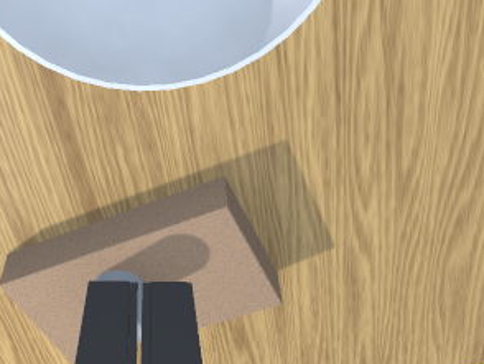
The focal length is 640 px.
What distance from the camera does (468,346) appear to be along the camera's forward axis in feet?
1.85

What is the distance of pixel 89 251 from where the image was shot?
42.3 cm

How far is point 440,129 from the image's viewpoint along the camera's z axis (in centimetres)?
42.0

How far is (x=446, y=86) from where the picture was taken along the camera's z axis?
0.40 m

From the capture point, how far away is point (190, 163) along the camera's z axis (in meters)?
0.42

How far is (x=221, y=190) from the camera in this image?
418 mm
